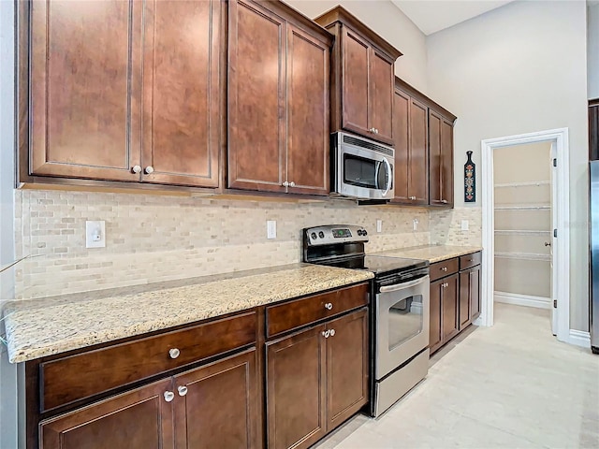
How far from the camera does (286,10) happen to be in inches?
75.1

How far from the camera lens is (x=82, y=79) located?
47.5 inches

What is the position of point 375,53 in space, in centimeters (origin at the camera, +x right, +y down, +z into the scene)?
(58, -130, 251)

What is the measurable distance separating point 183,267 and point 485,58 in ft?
14.0

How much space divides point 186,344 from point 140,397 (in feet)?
0.68

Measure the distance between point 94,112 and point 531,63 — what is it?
438 cm

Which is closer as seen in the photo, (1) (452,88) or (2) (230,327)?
(2) (230,327)

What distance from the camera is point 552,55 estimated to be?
355cm

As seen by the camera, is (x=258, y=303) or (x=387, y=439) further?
(x=387, y=439)

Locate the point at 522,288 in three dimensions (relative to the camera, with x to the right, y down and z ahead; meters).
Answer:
(3.35, 0.96, 4.94)

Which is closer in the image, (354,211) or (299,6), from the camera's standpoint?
(299,6)

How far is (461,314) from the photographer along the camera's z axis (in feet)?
11.4

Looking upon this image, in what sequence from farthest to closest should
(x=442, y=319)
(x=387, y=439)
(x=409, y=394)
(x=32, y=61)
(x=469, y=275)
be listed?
(x=469, y=275) → (x=442, y=319) → (x=409, y=394) → (x=387, y=439) → (x=32, y=61)

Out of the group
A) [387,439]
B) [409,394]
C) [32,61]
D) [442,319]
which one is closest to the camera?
[32,61]

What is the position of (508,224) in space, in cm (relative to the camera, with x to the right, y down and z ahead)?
(322, 1, 505)

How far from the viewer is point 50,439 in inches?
36.4

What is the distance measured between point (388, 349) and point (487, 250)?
8.23ft

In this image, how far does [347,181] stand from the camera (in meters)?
2.27

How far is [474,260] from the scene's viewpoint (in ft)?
12.3

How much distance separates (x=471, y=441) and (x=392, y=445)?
47 cm

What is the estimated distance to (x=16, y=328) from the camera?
40.0 inches

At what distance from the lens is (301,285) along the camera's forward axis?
1664 mm

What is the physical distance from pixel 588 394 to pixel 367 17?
3752 millimetres
